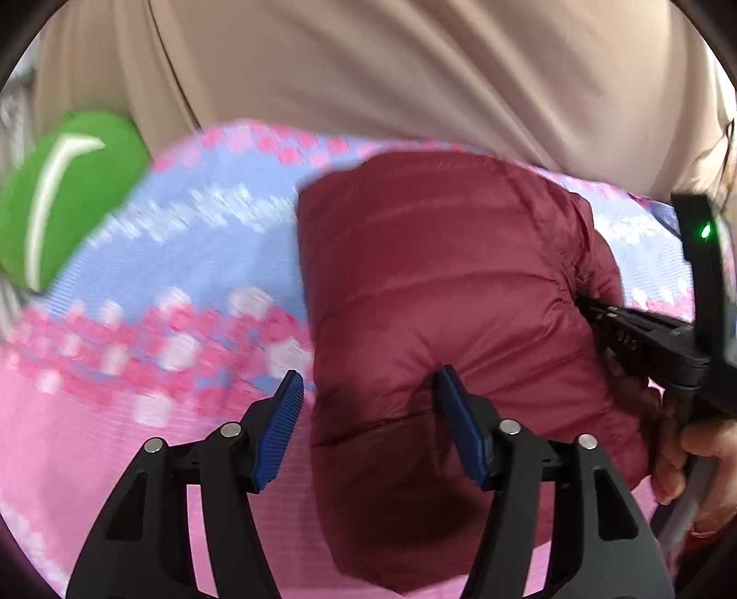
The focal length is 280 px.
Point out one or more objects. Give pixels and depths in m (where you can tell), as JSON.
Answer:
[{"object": "bedspread", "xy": [152, 286], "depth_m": 0.234}, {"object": "green cushion", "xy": [60, 198]}, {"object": "maroon quilted jacket", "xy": [442, 286], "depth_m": 0.134}, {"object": "beige curtain", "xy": [392, 74], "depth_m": 0.282}]

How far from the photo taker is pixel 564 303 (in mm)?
152

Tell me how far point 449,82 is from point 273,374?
397 millimetres

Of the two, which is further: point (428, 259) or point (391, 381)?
point (428, 259)

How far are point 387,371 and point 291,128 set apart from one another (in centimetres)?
39.1

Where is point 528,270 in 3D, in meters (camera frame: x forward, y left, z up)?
(0.147, -0.094, 0.019)

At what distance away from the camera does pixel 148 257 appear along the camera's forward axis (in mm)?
257

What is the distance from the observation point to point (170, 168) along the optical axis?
29.8 centimetres

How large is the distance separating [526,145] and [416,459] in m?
0.470

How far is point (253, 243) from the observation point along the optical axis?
274 millimetres

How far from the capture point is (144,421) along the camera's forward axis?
0.151m

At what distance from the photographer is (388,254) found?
0.482 feet

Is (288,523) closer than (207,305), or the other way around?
(288,523)

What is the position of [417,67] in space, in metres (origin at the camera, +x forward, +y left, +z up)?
(0.270, -0.065, 0.302)

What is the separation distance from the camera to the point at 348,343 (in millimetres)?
128

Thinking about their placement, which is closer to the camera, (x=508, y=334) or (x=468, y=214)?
(x=508, y=334)

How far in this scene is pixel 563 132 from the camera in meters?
0.316

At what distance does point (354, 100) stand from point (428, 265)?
1.049ft
